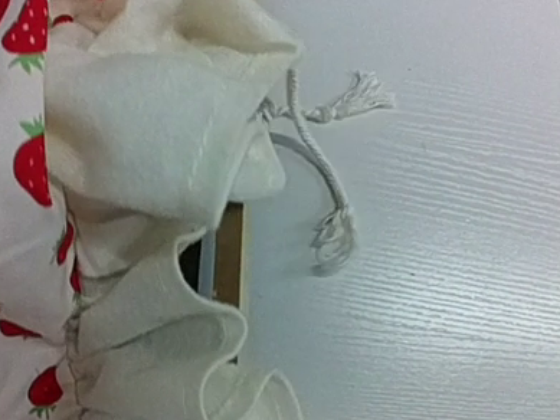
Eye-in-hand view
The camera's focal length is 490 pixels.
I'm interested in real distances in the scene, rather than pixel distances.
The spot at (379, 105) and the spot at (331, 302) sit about 0.12 m from each other.
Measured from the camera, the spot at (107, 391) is 0.14 m away.
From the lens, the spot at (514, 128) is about 0.29 m away.
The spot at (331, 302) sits 0.26 m from the camera.
